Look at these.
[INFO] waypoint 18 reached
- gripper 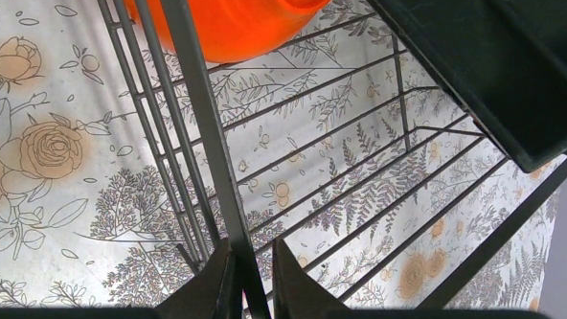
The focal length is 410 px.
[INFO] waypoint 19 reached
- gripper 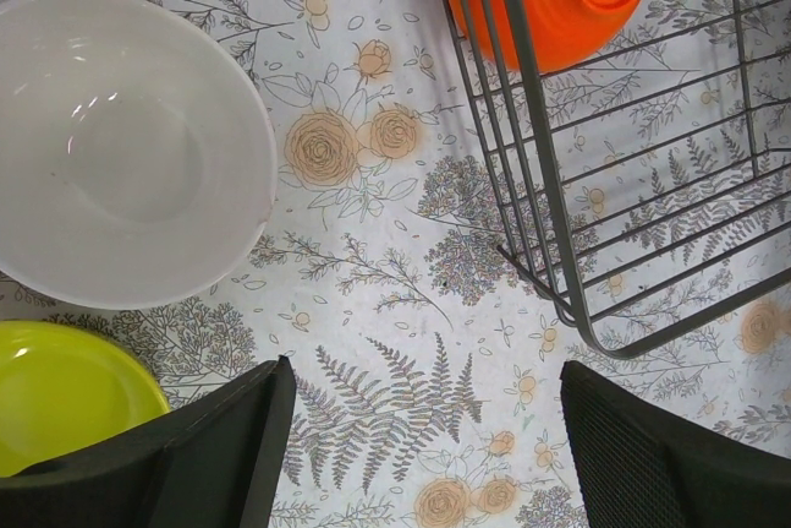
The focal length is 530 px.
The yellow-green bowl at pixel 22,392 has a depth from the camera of 24.8 cm.
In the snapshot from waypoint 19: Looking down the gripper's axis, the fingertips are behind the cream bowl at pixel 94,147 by 13.1 cm.
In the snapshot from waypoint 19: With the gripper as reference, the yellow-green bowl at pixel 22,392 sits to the left.
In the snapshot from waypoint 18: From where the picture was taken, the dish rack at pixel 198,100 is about 10.0 cm away.
